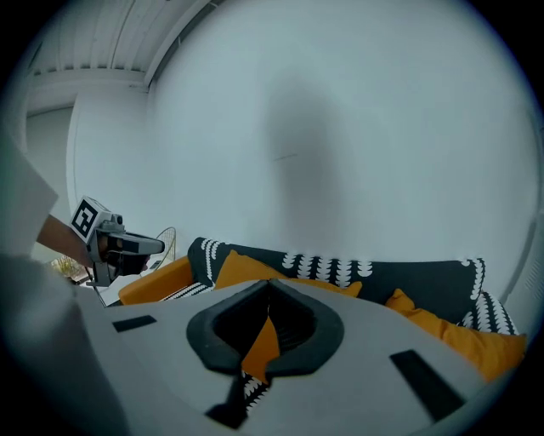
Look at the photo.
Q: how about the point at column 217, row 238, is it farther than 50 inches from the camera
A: No.
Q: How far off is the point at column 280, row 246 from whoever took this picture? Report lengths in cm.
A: 53.0 centimeters.
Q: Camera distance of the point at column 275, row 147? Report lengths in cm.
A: 43.1 centimeters.
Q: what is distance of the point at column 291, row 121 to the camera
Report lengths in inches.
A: 14.8 inches.
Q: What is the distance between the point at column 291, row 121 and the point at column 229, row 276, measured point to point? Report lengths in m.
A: 0.616 meters.
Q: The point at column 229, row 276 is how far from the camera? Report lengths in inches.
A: 18.6 inches.
